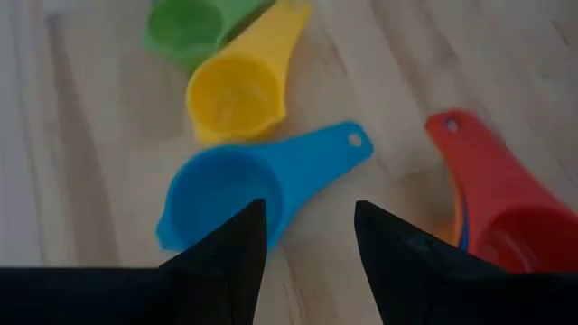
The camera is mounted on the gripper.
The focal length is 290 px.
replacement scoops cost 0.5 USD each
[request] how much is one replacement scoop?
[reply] One replacement scoop costs 0.5 USD.
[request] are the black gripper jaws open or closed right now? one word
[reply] open
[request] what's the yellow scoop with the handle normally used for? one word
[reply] measuring
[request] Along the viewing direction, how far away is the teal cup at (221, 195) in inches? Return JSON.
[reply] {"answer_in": 7.4}
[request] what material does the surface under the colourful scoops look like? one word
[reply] wood
